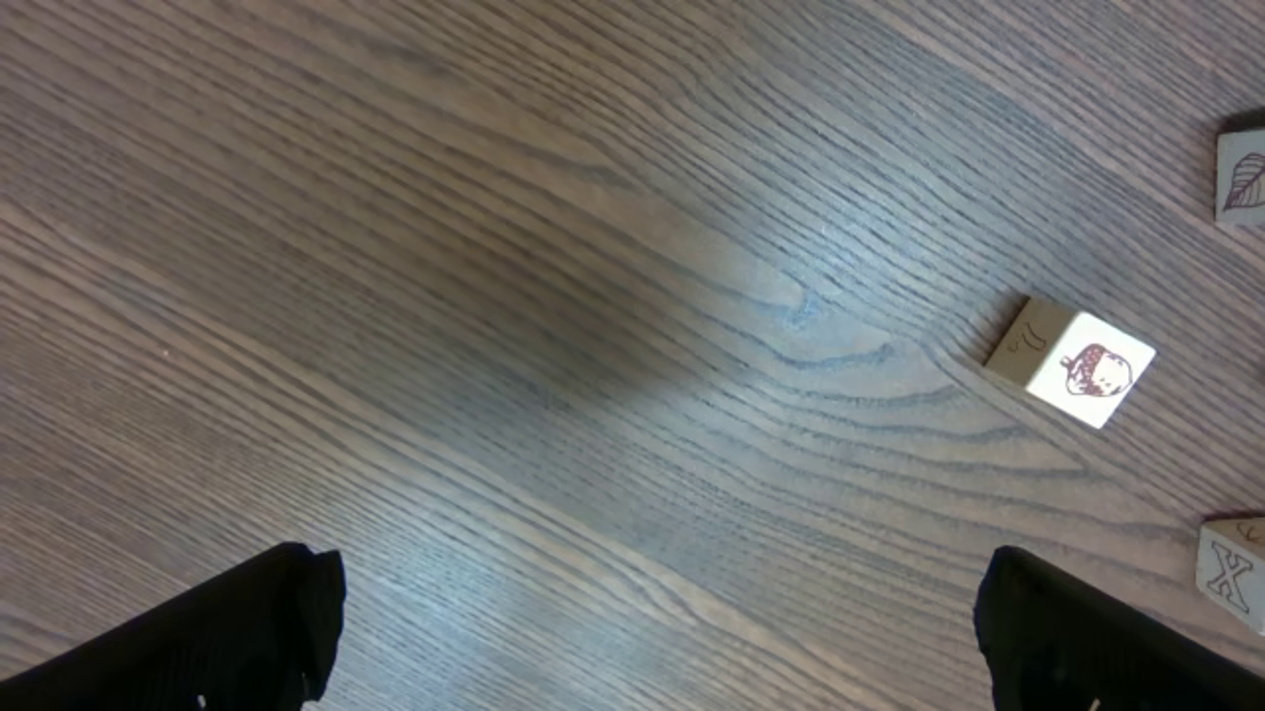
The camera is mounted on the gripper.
Claim one says the face drawing is the smaller object; claim two says the cube @ (1064, 356) is the smaller object. Which is right, claim one or claim two? -> claim one
If a printed copy of the photo were rotated by 180 degrees once, where would the face drawing be, right or left? -> left
